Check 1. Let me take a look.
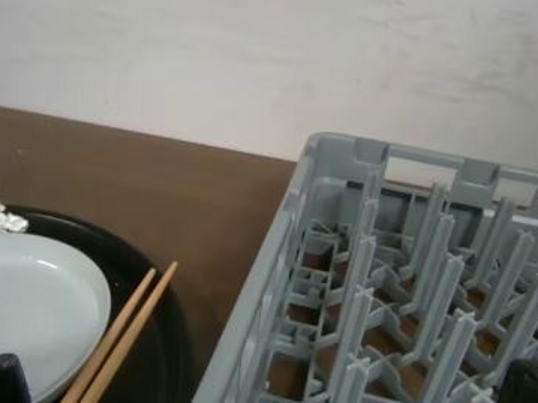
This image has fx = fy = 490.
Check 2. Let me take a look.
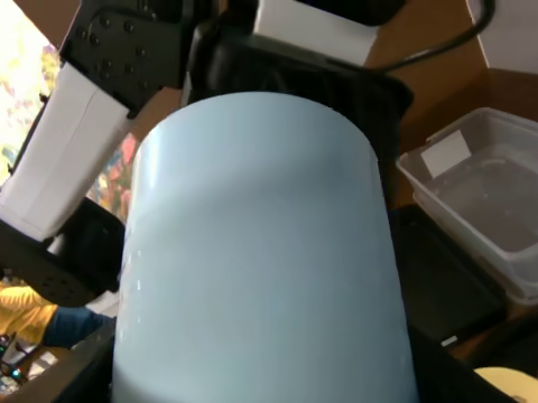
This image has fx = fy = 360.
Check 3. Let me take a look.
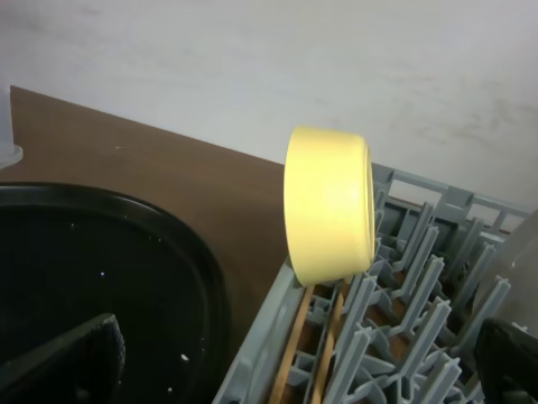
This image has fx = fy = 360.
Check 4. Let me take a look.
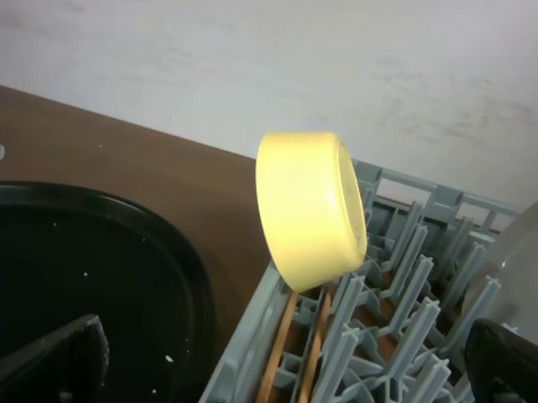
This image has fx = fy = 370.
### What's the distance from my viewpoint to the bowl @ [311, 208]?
roughly 199 mm

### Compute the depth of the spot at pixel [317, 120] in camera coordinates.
roughly 593 mm

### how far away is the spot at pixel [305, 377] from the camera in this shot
roughly 259 mm

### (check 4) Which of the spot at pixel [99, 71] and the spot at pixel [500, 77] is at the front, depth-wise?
the spot at pixel [500, 77]

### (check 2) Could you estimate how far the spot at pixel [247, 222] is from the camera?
roughly 70 mm

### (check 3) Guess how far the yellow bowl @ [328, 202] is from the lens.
roughly 199 mm

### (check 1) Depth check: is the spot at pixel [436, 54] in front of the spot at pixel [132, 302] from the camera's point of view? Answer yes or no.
no

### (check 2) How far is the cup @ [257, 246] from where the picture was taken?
roughly 68 mm

